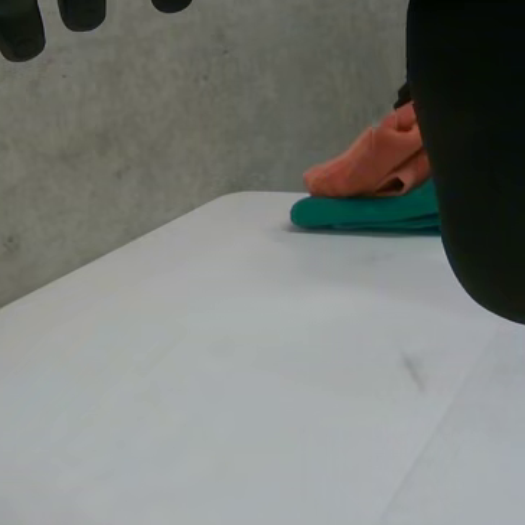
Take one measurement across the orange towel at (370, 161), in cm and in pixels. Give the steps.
Actual size ~ 7.8 cm
Edges: (356, 140), (394, 195)
Apparent size = sqrt((394 - 356)**2 + (195 - 140)**2) = 67 px
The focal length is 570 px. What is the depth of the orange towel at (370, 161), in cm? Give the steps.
Distance = focal length * actual size / apparent size = 570 * 7.8 / 67 = 66.4 cm
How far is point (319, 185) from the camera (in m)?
0.71
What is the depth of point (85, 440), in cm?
41.6
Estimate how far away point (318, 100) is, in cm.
124.8
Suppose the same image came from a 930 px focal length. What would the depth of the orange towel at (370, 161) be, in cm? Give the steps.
Distance = focal length * actual size / apparent size = 930 * 7.8 / 67 = 108.3 cm
